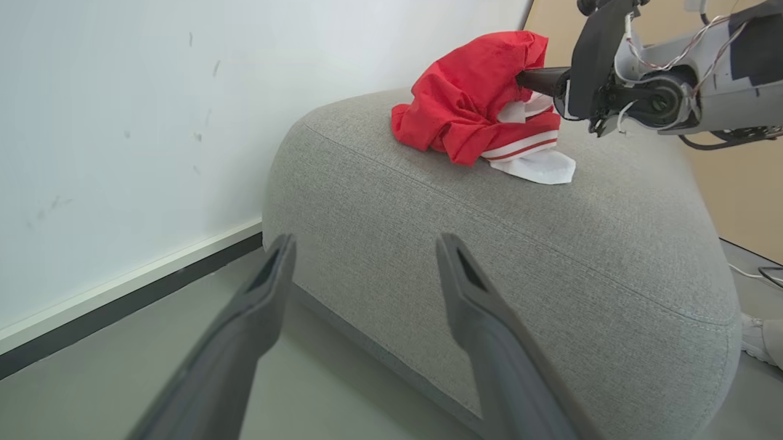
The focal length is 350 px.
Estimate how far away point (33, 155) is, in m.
0.34
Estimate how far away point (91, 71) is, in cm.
35.3
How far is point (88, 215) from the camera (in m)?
0.42
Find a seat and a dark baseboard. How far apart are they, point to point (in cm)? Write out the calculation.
Seat: pixel (537, 245), depth ~ 32.8 cm
Dark baseboard: pixel (82, 323), depth ~ 46.9 cm
Offset across the image ~ 56.3 cm
Depth offset = 46.9 - 32.8 = 14.1 cm
Distance = sqrt(offset across the image**2 + depth offset**2) = sqrt(56.3**2 + 14.1**2) = 58.0 cm
